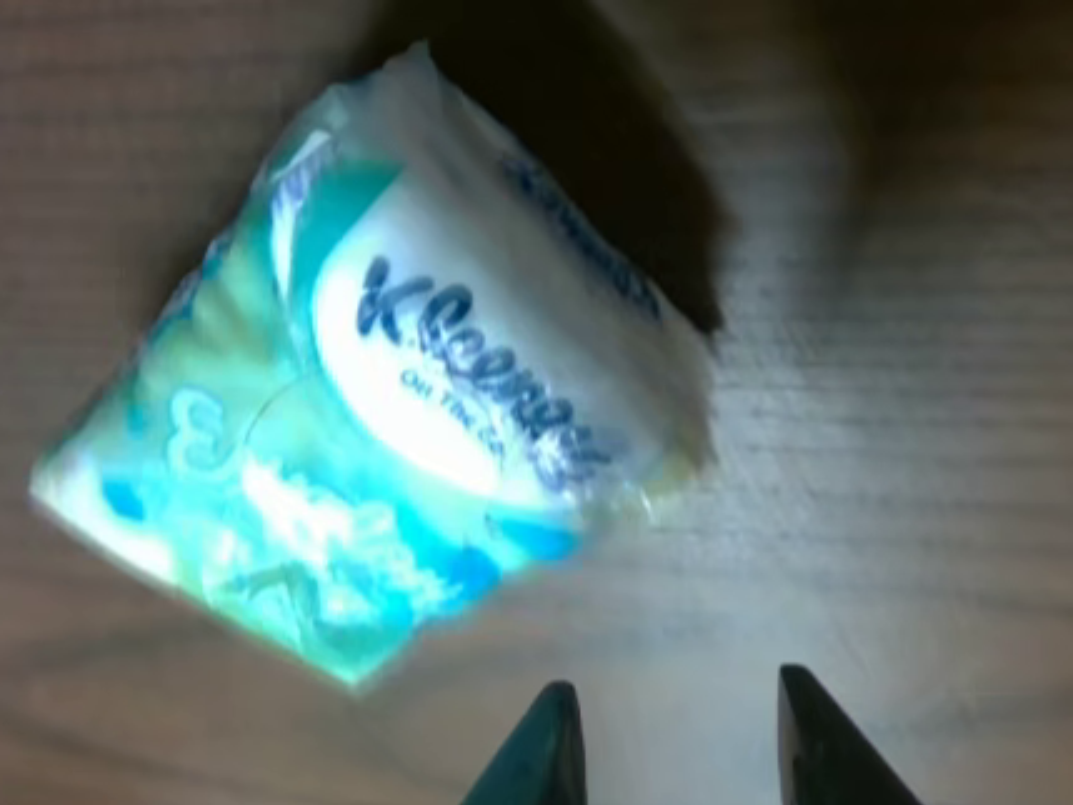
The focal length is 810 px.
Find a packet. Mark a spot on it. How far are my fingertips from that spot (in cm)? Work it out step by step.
Where the fingertips would meet: pixel (653, 743), depth ~ 9.5 cm
Packet: pixel (403, 398), depth ~ 7.6 cm
Ahead = object depth - fingertip depth = 7.6 - 9.5 = -1.9 cm
Right of the fingertips ~ -2.3 cm
Down from the fingertips ~ -3.9 cm
Total distance = sqrt(ahead**2 + right**2 + down**2) = sqrt((-1.9)**2 + (-2.3)**2 + (-3.9)**2) = 4.9 cm
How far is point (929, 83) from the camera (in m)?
0.087
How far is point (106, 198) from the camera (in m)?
0.107
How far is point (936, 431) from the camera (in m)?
0.112
